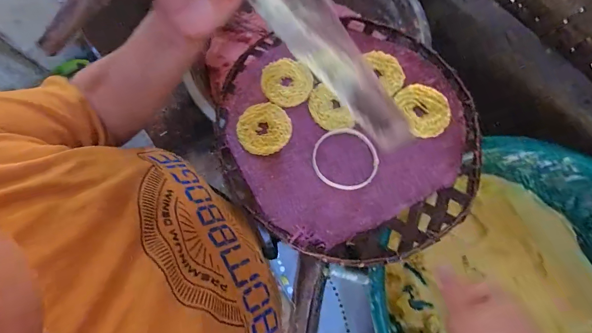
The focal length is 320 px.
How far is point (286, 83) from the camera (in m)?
0.494
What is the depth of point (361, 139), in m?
0.445
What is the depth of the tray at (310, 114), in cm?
47.8
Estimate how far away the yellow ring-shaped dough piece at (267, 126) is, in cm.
47.0
